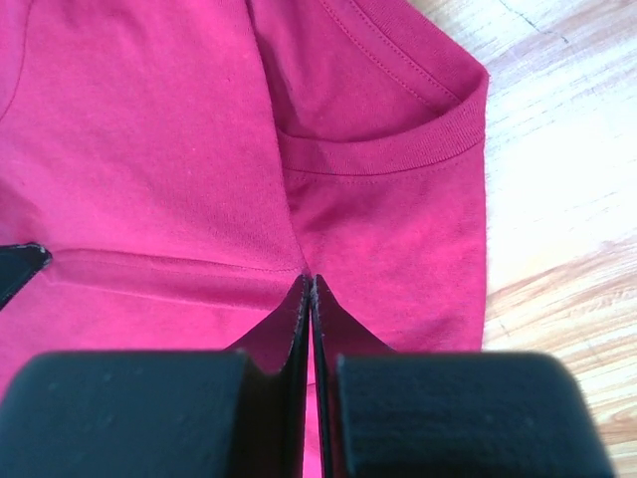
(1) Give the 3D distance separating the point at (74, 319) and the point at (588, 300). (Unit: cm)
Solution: Approx. 30 centimeters.
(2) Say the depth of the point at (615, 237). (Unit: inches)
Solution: Approx. 6 inches.
